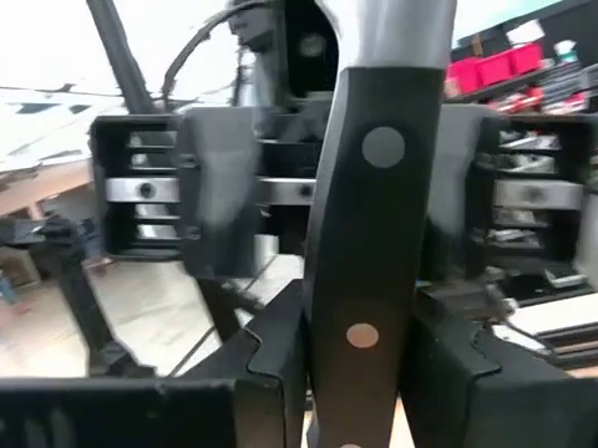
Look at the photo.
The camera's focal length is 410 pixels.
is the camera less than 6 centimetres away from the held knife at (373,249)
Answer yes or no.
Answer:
No.
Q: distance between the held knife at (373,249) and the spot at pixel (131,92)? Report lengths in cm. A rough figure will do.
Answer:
~59 centimetres
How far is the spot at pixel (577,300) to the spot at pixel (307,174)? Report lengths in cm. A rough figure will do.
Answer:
Around 73 centimetres.
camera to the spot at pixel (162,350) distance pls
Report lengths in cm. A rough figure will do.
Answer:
That's 335 centimetres.
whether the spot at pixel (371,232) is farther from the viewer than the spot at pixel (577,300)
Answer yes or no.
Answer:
No.
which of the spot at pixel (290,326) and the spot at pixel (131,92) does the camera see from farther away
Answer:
the spot at pixel (131,92)
